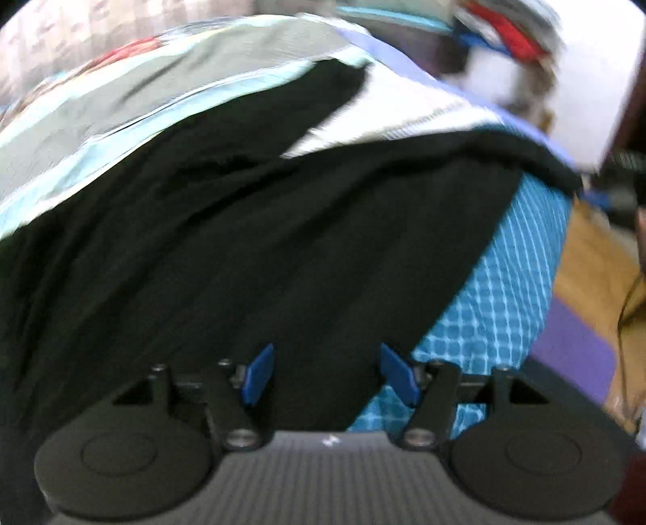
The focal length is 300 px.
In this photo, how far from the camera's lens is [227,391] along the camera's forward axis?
0.079m

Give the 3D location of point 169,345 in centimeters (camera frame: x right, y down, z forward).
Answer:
(-10.1, 4.4, 16.6)

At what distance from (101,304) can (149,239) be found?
66 millimetres

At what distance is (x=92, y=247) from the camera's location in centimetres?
21.2

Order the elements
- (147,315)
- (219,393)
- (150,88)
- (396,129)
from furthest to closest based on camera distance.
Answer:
(150,88) > (396,129) > (147,315) > (219,393)

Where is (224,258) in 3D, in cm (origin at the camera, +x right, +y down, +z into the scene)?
(-7.4, -1.1, 20.0)

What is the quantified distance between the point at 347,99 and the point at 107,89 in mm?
517

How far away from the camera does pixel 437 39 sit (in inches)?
20.38

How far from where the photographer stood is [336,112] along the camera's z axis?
35.2 centimetres

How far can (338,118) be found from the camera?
0.339 m

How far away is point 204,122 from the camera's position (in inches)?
13.77

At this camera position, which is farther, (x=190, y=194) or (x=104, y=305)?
(x=190, y=194)

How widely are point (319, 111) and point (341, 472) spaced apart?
39.8 centimetres

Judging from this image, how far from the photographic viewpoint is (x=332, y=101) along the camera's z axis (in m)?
0.382

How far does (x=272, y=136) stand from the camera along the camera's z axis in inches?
12.41

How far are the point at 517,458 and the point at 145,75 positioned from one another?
72.5 centimetres

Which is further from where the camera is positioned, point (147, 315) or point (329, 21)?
point (329, 21)

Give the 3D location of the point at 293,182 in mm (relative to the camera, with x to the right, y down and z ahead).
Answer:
(-33, -81, 254)

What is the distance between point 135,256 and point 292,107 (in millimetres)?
297

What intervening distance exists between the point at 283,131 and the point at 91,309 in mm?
276

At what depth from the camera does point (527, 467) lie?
0.042 metres

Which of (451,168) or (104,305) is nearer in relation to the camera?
(104,305)

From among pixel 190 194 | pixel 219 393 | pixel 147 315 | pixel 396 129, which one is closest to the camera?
pixel 219 393
